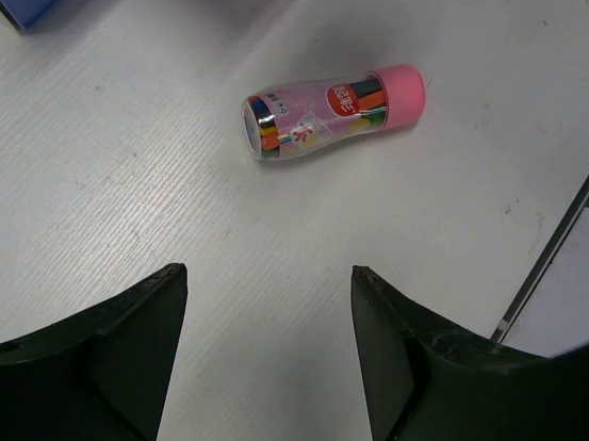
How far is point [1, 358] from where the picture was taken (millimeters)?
65 mm
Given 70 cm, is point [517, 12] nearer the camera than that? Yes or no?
yes
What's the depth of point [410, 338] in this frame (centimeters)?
8.3 cm
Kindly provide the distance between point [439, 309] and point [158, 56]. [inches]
11.0 in
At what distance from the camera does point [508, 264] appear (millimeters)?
334 mm
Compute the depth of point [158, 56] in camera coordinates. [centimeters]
29.9 cm
